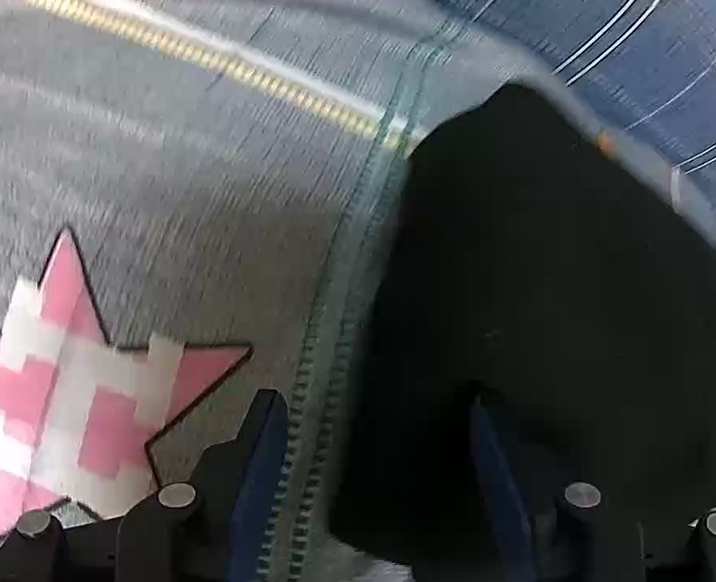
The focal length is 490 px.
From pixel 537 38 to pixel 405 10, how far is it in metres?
0.107

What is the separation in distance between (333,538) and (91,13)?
217 millimetres

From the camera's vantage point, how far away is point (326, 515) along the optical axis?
14.7 centimetres

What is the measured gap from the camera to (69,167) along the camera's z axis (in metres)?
0.141

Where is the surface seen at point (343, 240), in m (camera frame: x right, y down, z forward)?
(-0.005, -0.018, 0.175)

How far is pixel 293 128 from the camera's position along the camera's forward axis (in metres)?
0.180

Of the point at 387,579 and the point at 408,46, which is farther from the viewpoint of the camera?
the point at 408,46

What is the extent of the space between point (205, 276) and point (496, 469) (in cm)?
10.4

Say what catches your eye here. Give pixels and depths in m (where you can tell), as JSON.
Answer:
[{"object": "black pants", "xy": [546, 320]}, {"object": "grey patterned bed cover", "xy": [74, 143], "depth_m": 0.143}]

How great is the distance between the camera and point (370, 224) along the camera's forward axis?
0.597 ft

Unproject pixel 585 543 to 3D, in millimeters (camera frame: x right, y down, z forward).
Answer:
(36, 41, 65)

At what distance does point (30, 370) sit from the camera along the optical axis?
0.400 feet

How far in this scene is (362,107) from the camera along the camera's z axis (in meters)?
0.197

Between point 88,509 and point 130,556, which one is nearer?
point 130,556

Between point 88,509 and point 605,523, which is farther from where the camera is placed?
point 88,509

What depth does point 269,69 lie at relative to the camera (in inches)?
7.17

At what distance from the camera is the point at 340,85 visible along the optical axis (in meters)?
0.195

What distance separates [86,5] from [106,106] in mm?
56
